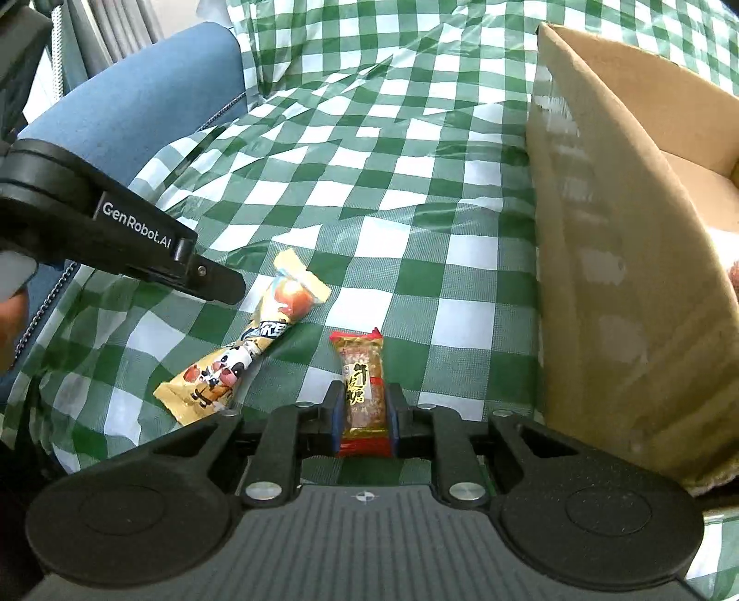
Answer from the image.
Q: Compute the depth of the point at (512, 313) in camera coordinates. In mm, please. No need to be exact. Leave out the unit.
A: 186
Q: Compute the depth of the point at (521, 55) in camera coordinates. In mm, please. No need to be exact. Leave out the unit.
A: 334
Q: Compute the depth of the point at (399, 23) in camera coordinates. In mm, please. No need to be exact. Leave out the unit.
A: 384
